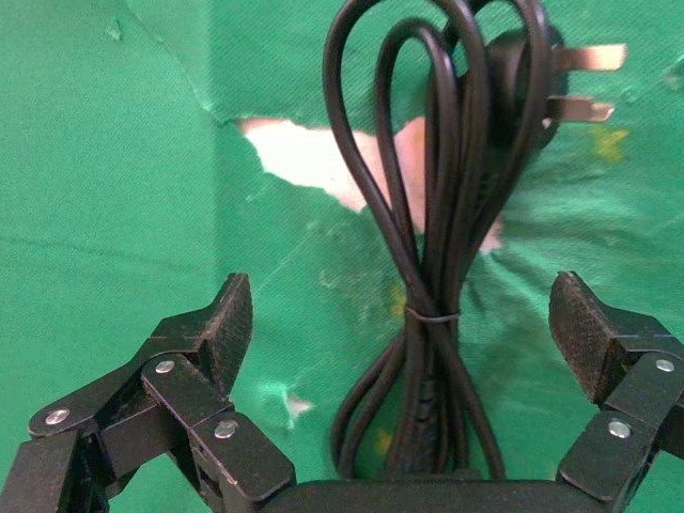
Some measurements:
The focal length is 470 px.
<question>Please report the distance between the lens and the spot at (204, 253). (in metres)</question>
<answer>Depth: 0.208 metres.</answer>
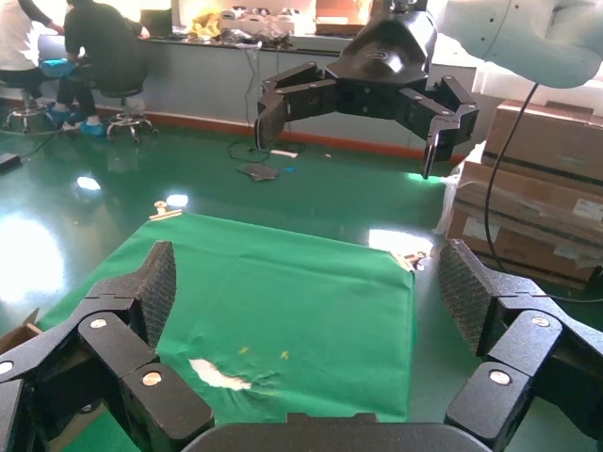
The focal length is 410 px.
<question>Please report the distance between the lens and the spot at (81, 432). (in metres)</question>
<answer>Depth: 0.497 metres.</answer>
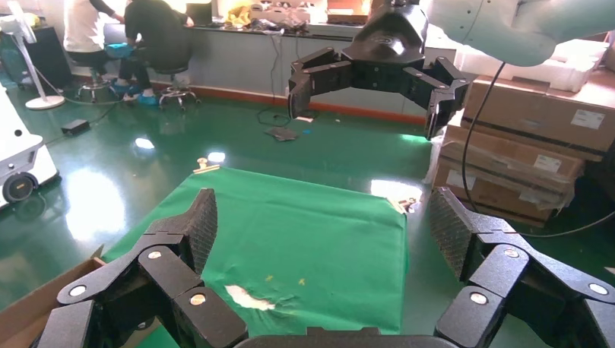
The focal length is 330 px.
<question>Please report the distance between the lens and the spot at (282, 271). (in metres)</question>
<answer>Depth: 0.641 metres.</answer>
